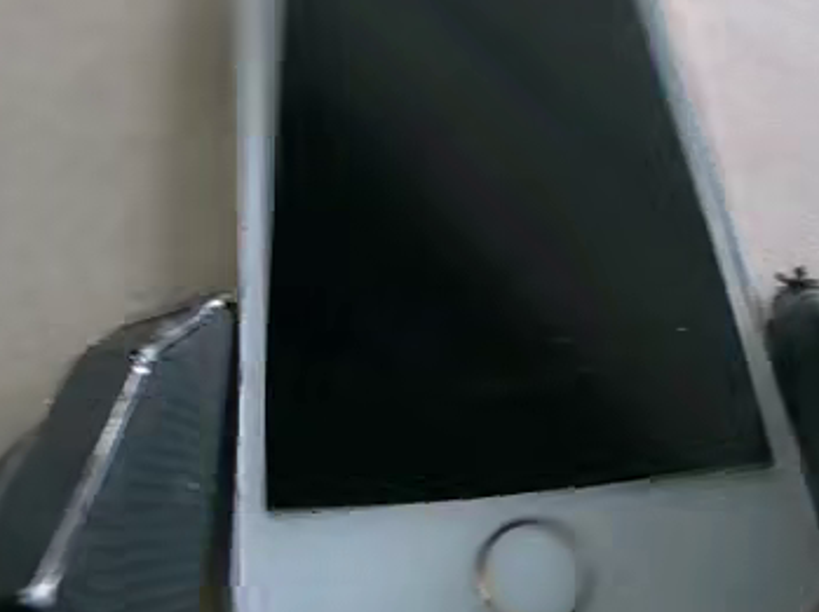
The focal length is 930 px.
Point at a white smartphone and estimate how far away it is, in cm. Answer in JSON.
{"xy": [522, 470], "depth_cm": 8.9}
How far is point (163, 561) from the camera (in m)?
0.073
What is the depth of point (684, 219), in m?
0.103
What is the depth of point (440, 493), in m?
0.088
